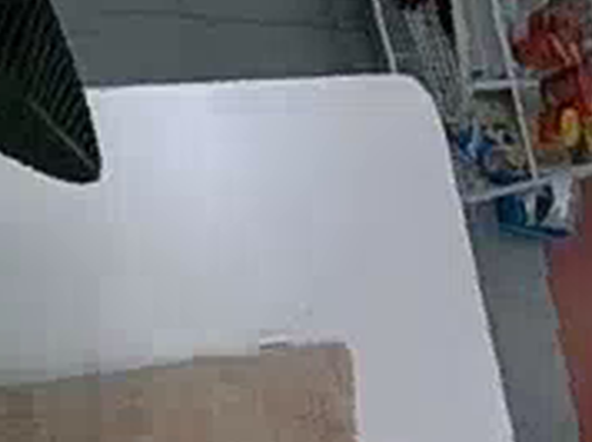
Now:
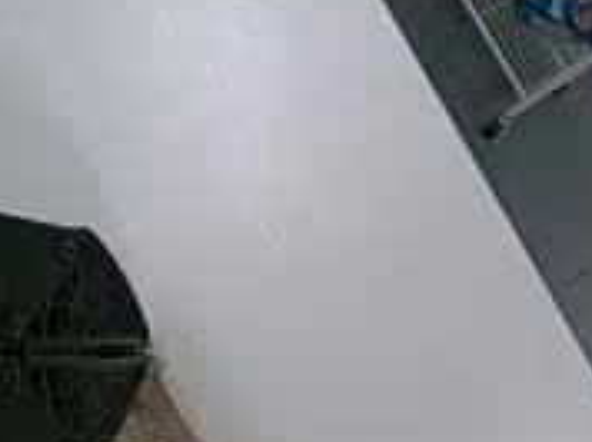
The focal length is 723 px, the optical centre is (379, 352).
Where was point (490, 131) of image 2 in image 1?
hidden
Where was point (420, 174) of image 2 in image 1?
[471, 328]
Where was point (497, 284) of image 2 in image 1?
[491, 392]
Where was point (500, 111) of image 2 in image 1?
hidden
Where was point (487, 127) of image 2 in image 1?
hidden
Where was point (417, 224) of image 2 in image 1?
[466, 354]
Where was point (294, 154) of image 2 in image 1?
[426, 308]
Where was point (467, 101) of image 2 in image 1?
hidden
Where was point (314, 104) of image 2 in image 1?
[437, 283]
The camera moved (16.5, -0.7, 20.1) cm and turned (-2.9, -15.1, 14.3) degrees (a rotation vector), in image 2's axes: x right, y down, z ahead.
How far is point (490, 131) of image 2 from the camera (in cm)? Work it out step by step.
Match in image 1: hidden, so can't triangulate
Depth by eye ≈ 140.7 cm
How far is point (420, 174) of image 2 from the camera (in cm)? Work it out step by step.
Match in image 1: (471, 328)
Lens distortion: small
With the camera's turn undone = (471, 328) rotated by (2.9, 15.1, -14.3) degrees = (660, 240)
Shift in x = 660 − 420 = 240 px
Pixels from centre = 660 − 379 = 281 px
Depth = (focal length × move right − pixels from centre × move ahead) / shift = (723 × 16.5 − 281 × 20.1) / 240 = (11929.5 − 5648.1) / 240 = 6281.4 / 240 = 26.2 cm
